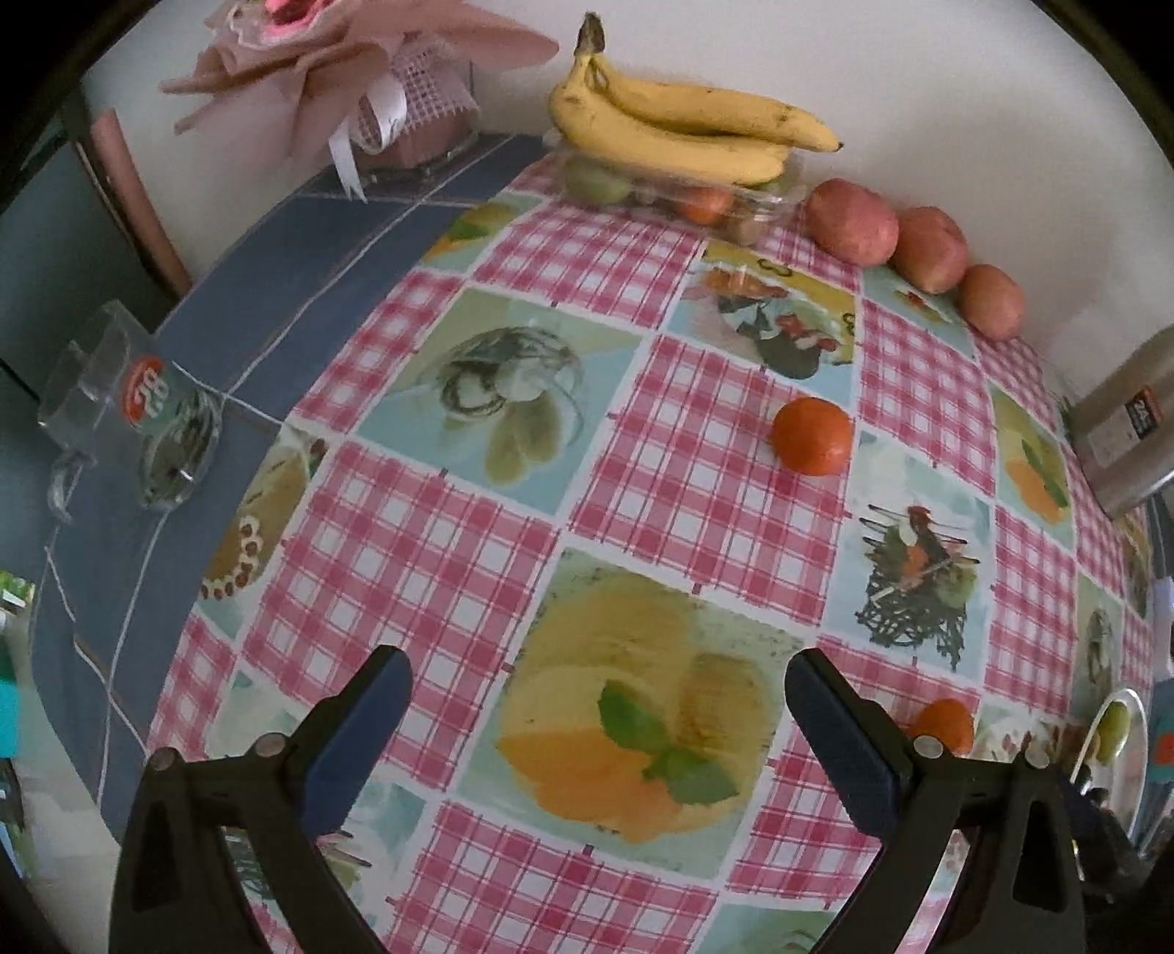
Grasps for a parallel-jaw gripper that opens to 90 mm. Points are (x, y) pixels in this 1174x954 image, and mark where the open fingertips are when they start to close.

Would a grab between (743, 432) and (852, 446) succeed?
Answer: Yes

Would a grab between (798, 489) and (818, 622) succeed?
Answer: No

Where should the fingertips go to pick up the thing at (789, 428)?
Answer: [[756, 406], [847, 492]]

